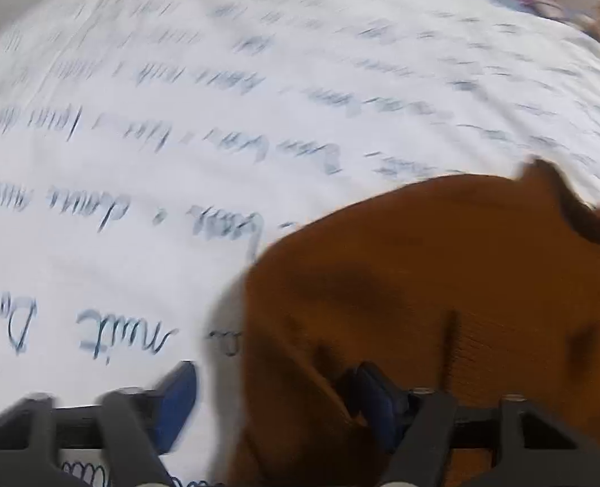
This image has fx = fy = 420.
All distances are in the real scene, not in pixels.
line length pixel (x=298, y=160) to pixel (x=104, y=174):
11.0 centimetres
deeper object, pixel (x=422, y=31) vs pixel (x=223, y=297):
pixel (x=422, y=31)
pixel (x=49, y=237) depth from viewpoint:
17.8 centimetres
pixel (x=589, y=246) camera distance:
23.6 centimetres
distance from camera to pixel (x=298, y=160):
24.1 centimetres
